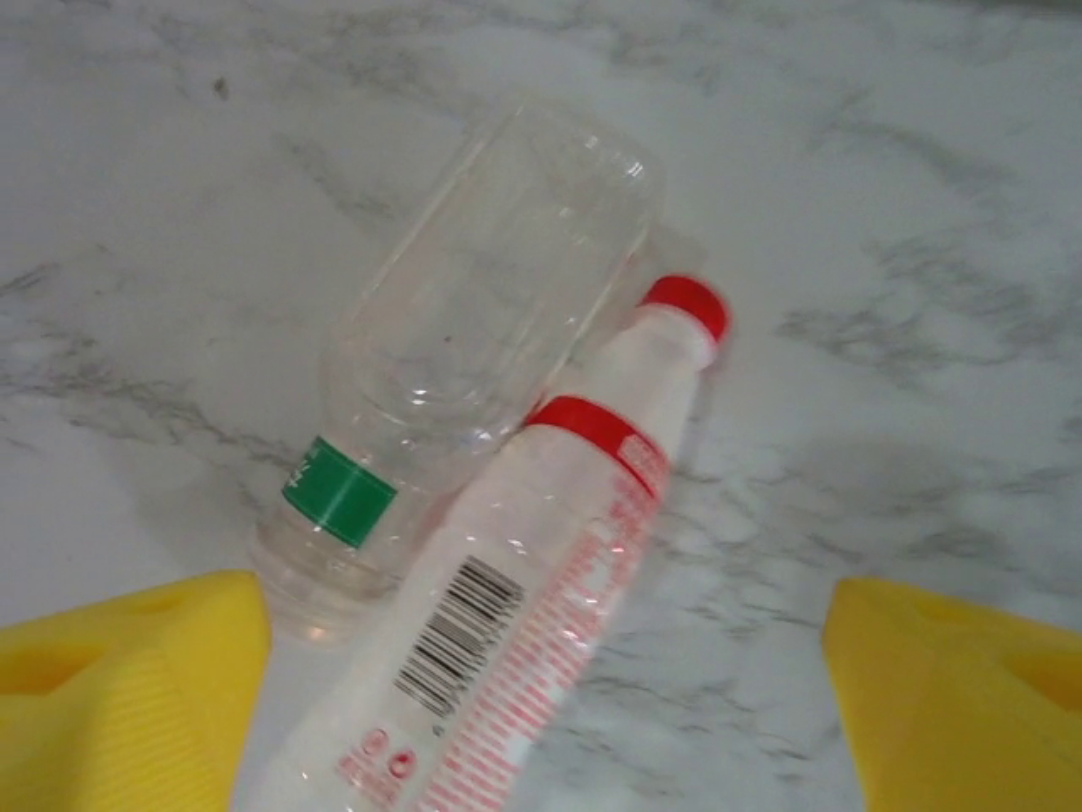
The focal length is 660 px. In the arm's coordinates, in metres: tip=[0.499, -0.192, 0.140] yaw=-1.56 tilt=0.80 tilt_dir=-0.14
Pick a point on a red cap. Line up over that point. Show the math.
Red cap: pixel (688, 305)
Spot straight below the gripper: (503, 601)
Error right in the image ≈ 0.060 m
Error up in the image ≈ 0.091 m
Image right, in the arm's axes = (cos(yaw), sin(yaw)) = (cos(-1.56), sin(-1.56)) = (0.011, -1.000)
Image up, in the arm's axes = (-sin(yaw), cos(yaw)) = (1.000, 0.011)
Move = error right × image right + error up × image up = 0.060 × (0.011, -1.000) + 0.091 × (1.000, 0.011) = (0.092, -0.059) m
Goal = tip + move = (0.499, -0.192) + (0.092, -0.059) = (0.591, -0.251) m
Distance to move = √(0.092² + (-0.059)²) = 0.109 m
Lined up before the move (within 0.02 m)? 0.109 ≥ 0.02, so no
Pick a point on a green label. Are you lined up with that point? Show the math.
Green label: pixel (340, 493)
Spot straight below the gripper: (503, 601)
Error right in the image ≈ -0.042 m
Error up in the image ≈ 0.026 m
Image right, in the arm's axes = (cos(yaw), sin(yaw)) = (cos(-1.56), sin(-1.56)) = (0.011, -1.000)
Image up, in the arm's axes = (-sin(yaw), cos(yaw)) = (1.000, 0.011)
Move = error right × image right + error up × image up = -0.042 × (0.011, -1.000) + 0.026 × (1.000, 0.011) = (0.026, 0.042) m
Goal = tip + move = (0.499, -0.192) + (0.026, 0.042) = (0.525, -0.150) m
Distance to move = √(0.026² + 0.042²) = 0.049 m
Lined up (within 0.02 m)? 0.049 ≥ 0.02, so no
